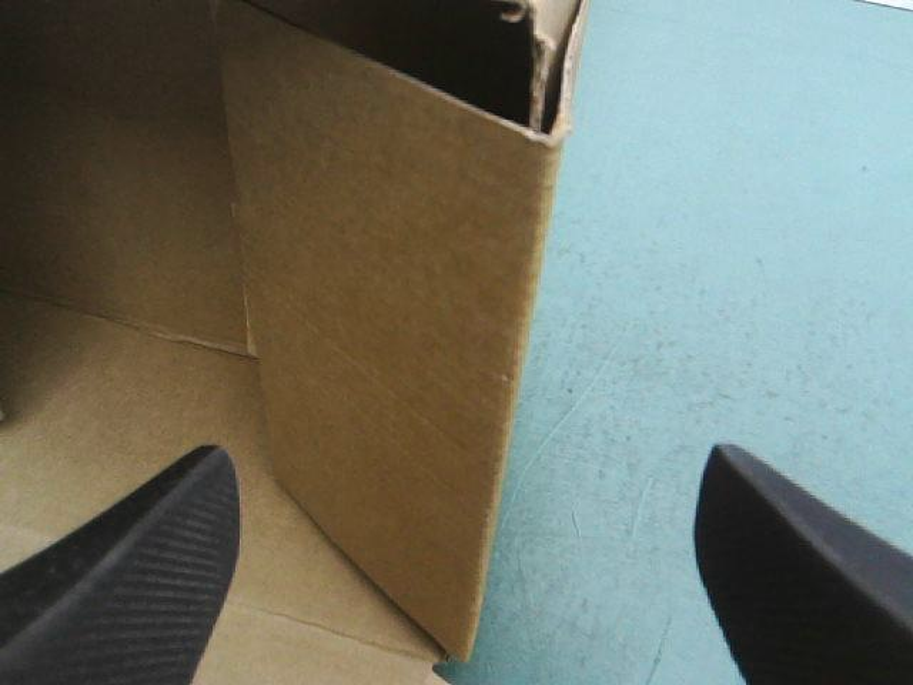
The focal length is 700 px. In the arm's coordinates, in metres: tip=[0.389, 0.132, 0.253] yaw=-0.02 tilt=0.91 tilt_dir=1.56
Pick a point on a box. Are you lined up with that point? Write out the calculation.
Box: pixel (274, 236)
Spot straight below the gripper: (459, 595)
Offset right in the image ≈ -0.051 m
Offset up in the image ≈ 0.078 m
Image right, in the arm's axes = (cos(yaw), sin(yaw)) = (cos(-0.02), sin(-0.02)) = (1.000, -0.020)
Image up, in the arm's axes = (-sin(yaw), cos(yaw)) = (0.020, 1.000)
Move = offset right · image right + offset up · image up = -0.051 · (1.000, -0.020) + 0.078 · (0.020, 1.000) = (-0.049, 0.079) m
Goal = tip + move = (0.389, 0.132) + (-0.049, 0.079) = (0.340, 0.211) m
Distance to move = √((-0.049)² + 0.079²) = 0.093 m
Lined up (within 0.02 m)? 0.093 ≥ 0.02, so no
